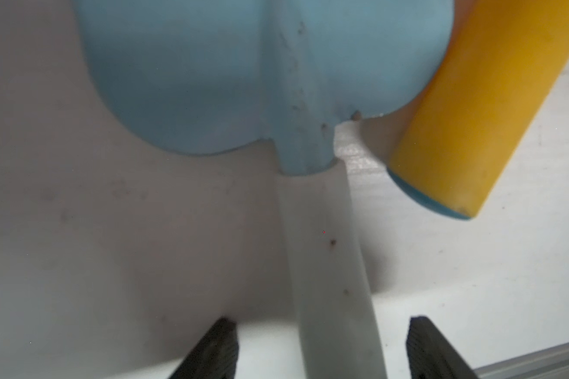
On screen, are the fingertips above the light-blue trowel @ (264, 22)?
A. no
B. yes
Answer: A.
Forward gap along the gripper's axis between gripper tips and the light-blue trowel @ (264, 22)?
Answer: 0.7 centimetres.
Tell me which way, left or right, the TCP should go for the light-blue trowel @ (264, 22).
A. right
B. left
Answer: B.
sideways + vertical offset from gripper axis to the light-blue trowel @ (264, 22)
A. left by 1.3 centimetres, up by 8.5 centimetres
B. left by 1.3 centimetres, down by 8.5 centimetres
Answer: A.
